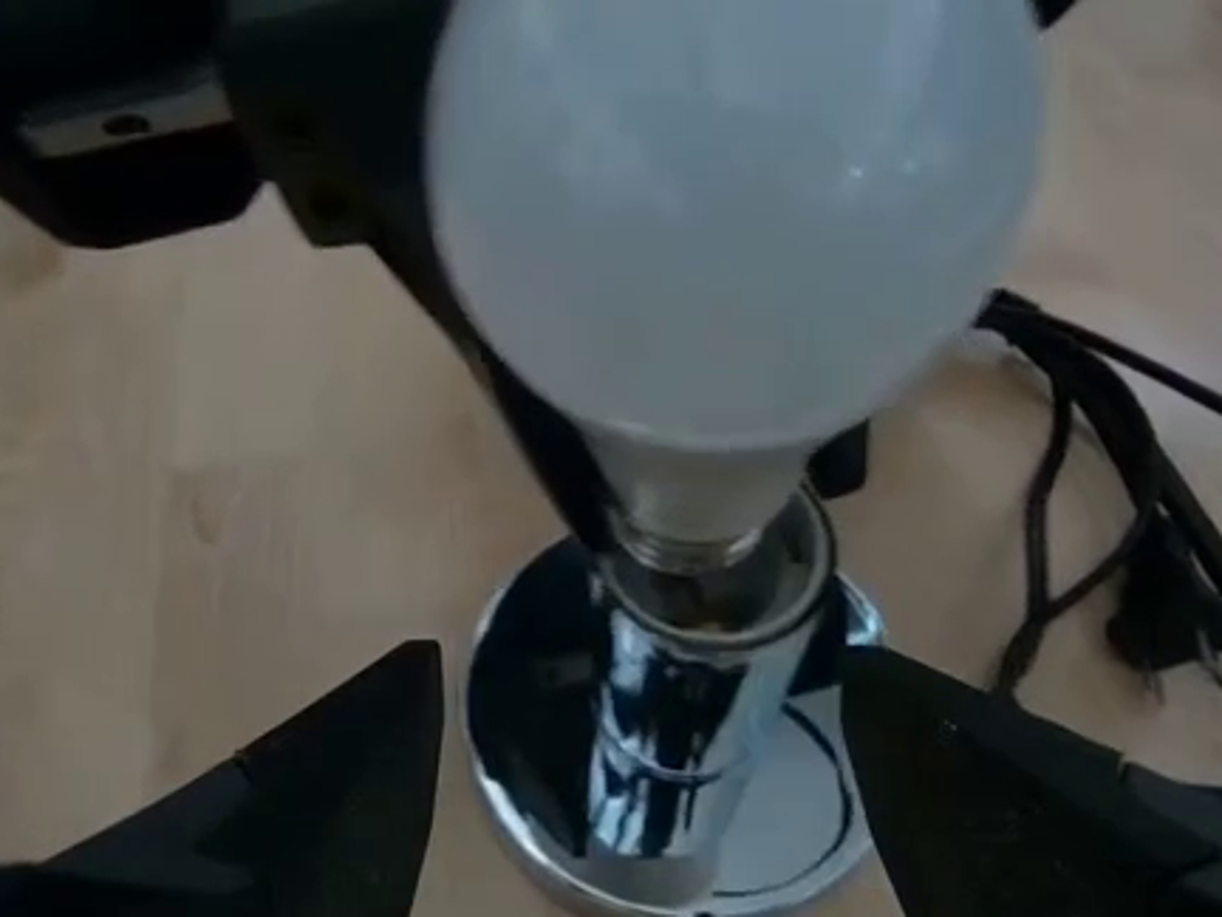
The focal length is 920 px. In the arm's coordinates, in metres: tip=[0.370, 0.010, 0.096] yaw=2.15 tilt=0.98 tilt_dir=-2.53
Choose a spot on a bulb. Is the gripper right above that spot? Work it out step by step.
Bulb: pixel (728, 171)
Going straight down, the gripper lands at: (622, 882)
Gap right in the picture ≈ 0.006 m
Gap up in the picture ≈ 0.019 m
Picture right, in the arm's axes = (cos(yaw), sin(yaw)) = (cos(2.15), sin(2.15)) = (-0.547, 0.837)
Picture up, in the arm's axes = (-sin(yaw), cos(yaw)) = (-0.837, -0.547)
Move = gap right × picture right + gap up × picture up = 0.006 × (-0.547, 0.837) + 0.019 × (-0.837, -0.547) = (-0.019, -0.005) m
Goal = tip + move = (0.370, 0.010) + (-0.019, -0.005) = (0.351, 0.005) m
Distance to move = √((-0.019)² + (-0.005)²) = 0.01965 m
Lined up (within 0.02 m)? 0.01965 < 0.02, so yes
